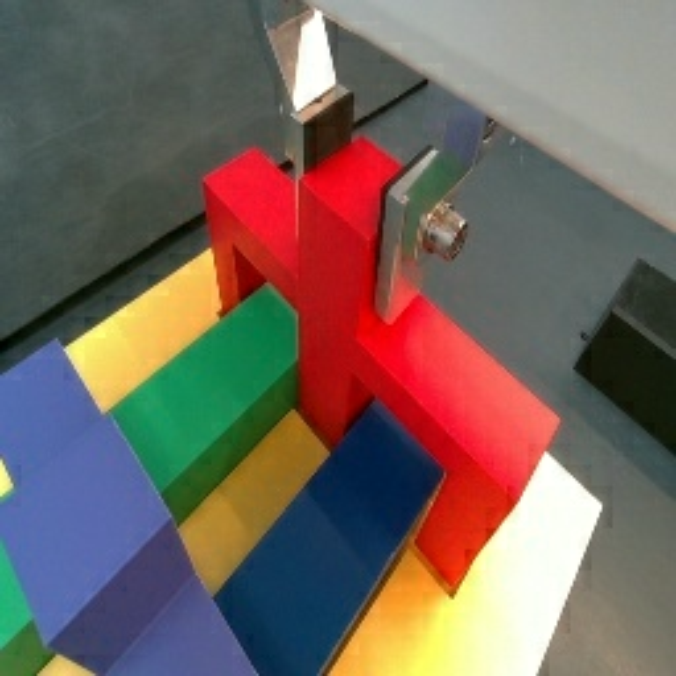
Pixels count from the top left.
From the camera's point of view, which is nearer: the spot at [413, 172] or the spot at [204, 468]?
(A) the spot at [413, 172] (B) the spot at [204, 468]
A
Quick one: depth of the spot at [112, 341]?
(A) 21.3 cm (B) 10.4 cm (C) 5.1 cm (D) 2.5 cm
A
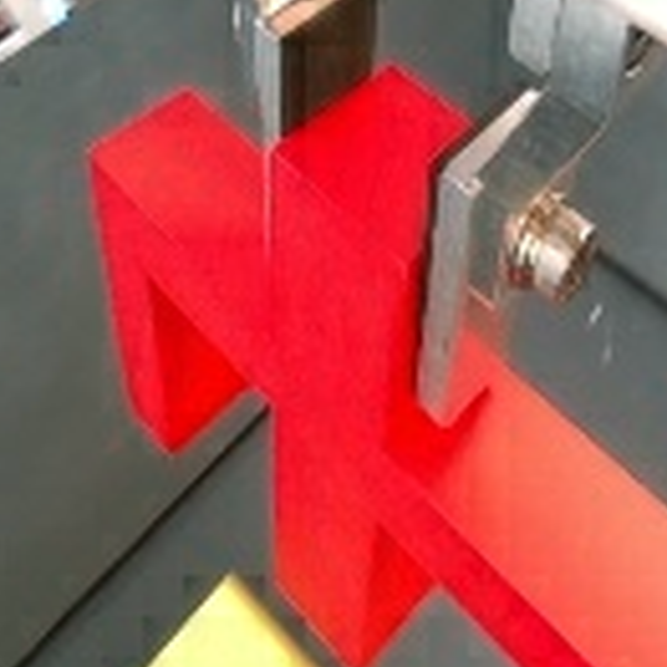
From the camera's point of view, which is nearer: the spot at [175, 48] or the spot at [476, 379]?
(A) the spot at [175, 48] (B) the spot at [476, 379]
B
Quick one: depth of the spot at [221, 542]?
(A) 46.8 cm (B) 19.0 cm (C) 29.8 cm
A
